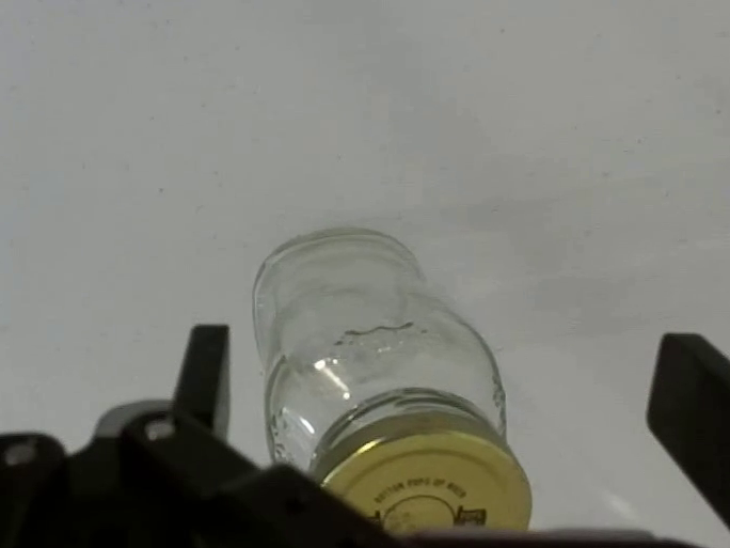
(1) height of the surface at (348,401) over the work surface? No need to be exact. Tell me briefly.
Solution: Its height is 15 centimeters.
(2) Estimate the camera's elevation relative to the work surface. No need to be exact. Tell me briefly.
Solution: It's 36 centimeters up.
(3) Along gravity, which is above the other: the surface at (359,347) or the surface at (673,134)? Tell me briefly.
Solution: It's the surface at (359,347).
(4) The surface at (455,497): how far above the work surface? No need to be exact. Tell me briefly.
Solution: Its height is 18 centimeters.
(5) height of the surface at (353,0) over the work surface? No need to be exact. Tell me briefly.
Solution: Its height is 0 centimeters.
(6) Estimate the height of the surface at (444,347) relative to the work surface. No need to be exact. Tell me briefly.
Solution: It's 14 centimeters up.
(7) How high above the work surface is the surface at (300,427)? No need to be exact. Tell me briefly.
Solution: It's 15 centimeters up.
